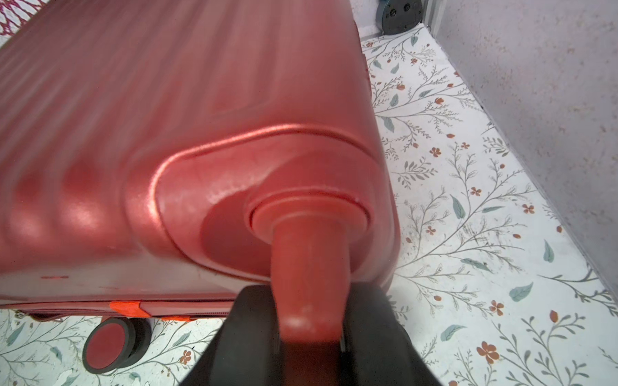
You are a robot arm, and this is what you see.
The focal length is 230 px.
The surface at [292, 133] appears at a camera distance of 6.8 cm.
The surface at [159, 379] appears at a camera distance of 31.3 cm.
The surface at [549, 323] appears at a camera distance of 25.6 cm.
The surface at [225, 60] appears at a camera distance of 9.3 cm.
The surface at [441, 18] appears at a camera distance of 50.0 cm.
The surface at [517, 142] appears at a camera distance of 38.2 cm.
